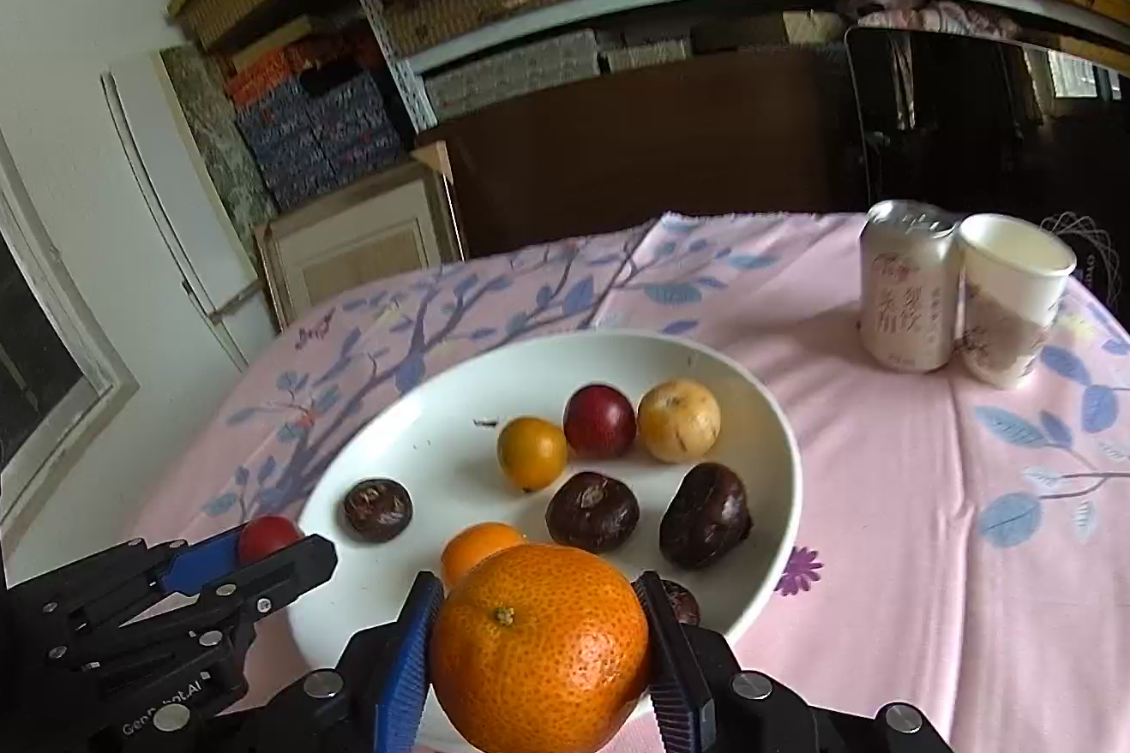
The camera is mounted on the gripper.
Question: Tell me if the small red fruit seen at (601, 419) would slide into a 6 cm opening without touching the sides.
Answer: Yep

Question: I want to know how far the dark fruit seen at (596, 511) is from the camera. [cm]
Answer: 23.0 cm

Question: Is the small red fruit seen at (601, 419) or the plate the nearer one?
Answer: The small red fruit

